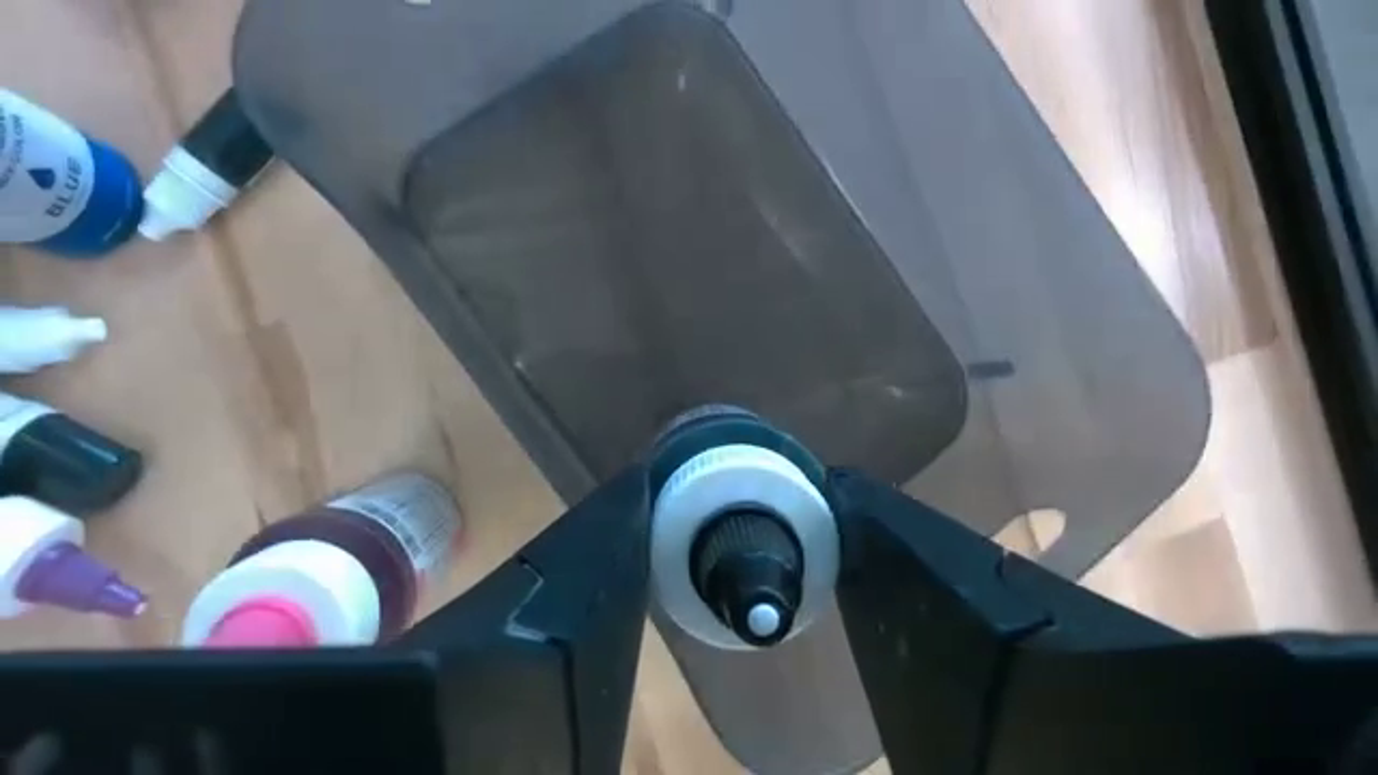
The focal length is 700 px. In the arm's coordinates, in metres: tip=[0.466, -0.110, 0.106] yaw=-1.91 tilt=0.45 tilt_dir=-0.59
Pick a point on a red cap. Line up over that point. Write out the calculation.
Red cap: pixel (265, 623)
Going straight down, the gripper lands at: (754, 507)
Gap right in the image: about -0.077 m
Gap up in the image: about -0.020 m
Image right, in the arm's axes = (cos(yaw), sin(yaw)) = (cos(-1.91), sin(-1.91)) = (-0.333, -0.943)
Image up, in the arm's axes = (-sin(yaw), cos(yaw)) = (0.943, -0.333)
Move = gap right * image right + gap up * image up = -0.077 * (-0.333, -0.943) + (-0.020) * (0.943, -0.333) = (0.007, 0.079) m
Target = tip + move = (0.466, -0.110) + (0.007, 0.079) = (0.473, -0.031) m
Length of the move = sqrt(0.007^2 + 0.079^2) = 0.079 m
Lined up already (within 0.02 m)? 0.079 >= 0.02, so no
